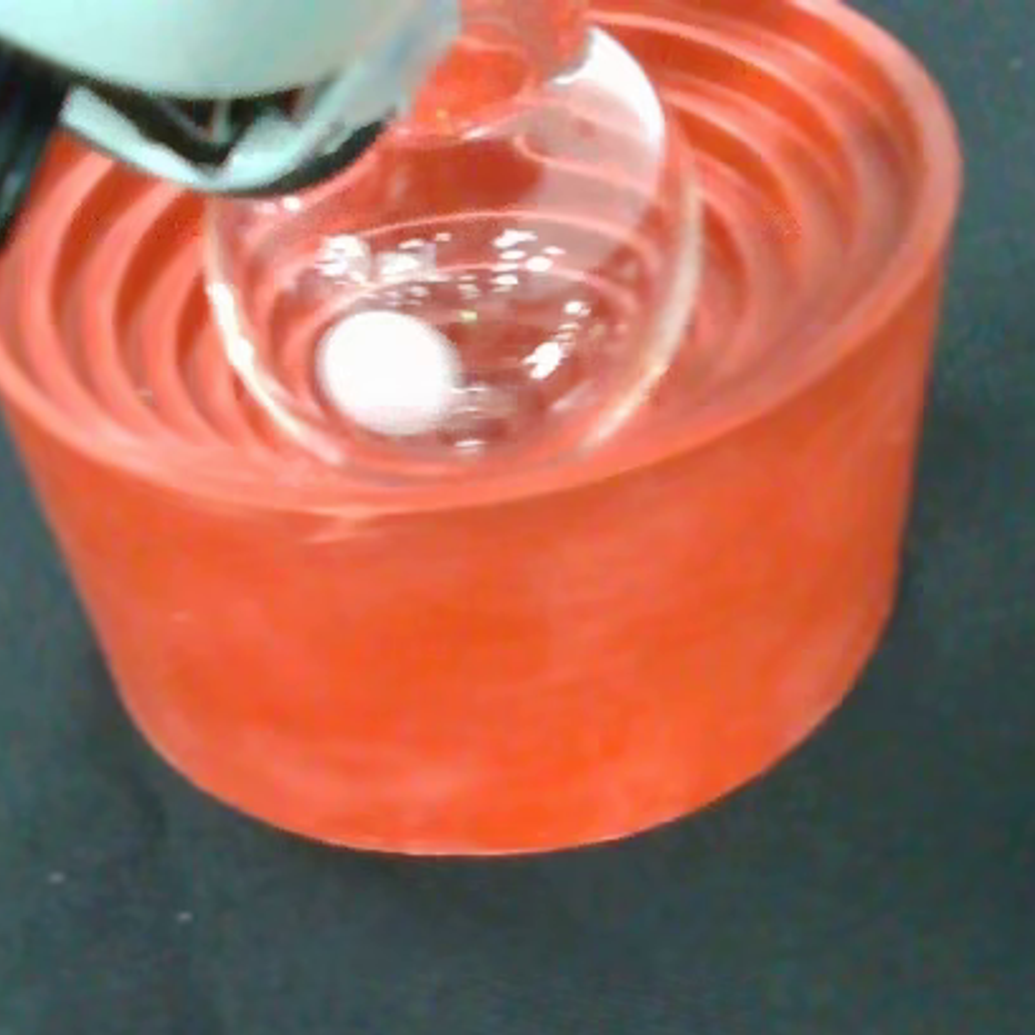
Query: How wide does the small white ball measure? I need it in cm.
Result: 1.3
